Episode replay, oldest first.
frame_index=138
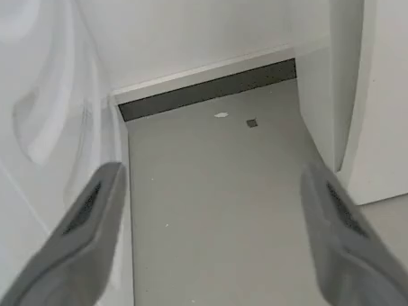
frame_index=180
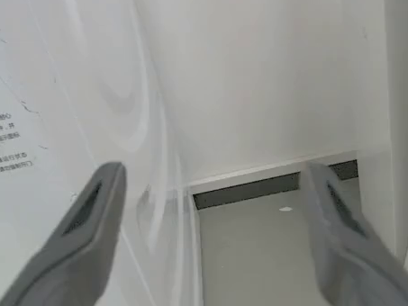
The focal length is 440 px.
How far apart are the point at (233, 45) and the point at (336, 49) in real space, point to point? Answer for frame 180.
roughly 18.0 cm
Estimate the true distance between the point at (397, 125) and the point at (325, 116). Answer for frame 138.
roughly 9.6 cm
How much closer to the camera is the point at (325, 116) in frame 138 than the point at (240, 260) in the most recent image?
23.9 cm
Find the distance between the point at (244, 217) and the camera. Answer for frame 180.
roughly 89.4 cm
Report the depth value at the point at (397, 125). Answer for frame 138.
roughly 48.4 cm
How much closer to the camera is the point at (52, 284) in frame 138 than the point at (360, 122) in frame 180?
55.7 cm
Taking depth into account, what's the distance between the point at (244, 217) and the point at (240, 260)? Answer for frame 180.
roughly 11.8 cm
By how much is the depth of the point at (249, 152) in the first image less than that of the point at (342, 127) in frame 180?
12.3 cm
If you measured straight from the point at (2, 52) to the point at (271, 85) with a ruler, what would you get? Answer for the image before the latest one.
roughly 56.2 cm
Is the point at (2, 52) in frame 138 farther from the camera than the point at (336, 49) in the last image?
no
